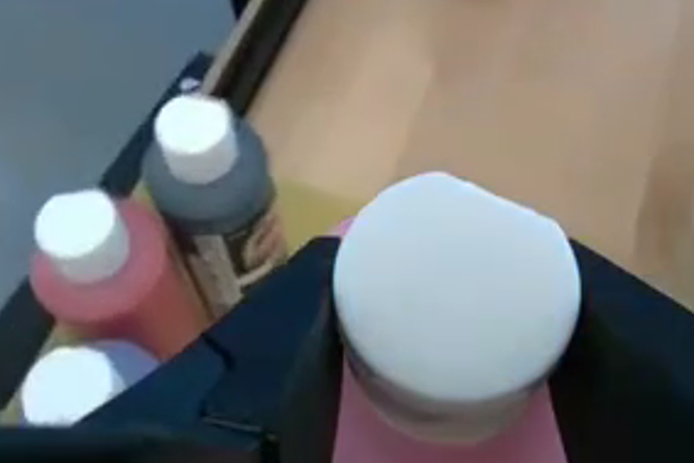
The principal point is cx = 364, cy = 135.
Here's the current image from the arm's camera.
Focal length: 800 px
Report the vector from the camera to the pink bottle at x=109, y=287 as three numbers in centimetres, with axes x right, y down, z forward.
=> (-9.1, 5.4, 28.0)
